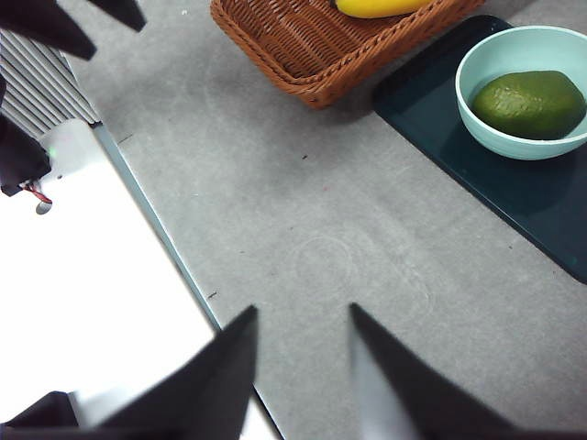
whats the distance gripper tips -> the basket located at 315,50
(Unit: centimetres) 39.7 centimetres.
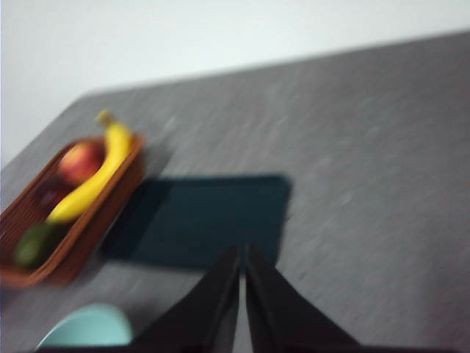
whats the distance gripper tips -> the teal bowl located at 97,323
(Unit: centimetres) 31.1 centimetres.
